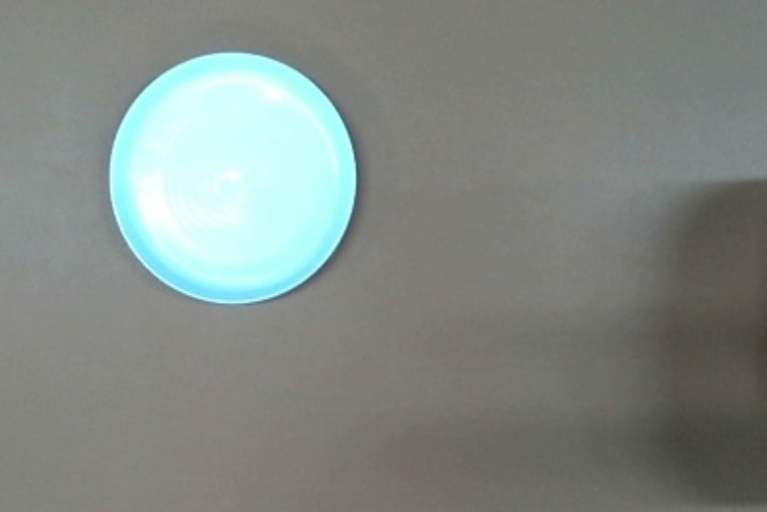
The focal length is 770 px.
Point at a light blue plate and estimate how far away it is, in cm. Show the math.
Position in the image: (233, 178)
Endpoints: (233, 54), (233, 304)
Apparent size = 304 - 54 = 250 px
Actual size ~ 18.6 cm
Distance from the camera = focal length * actual size / apparent size = 770 * 18.6 / 250 = 57.3 cm
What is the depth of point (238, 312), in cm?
60.0
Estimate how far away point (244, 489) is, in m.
0.616
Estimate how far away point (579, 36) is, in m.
0.574
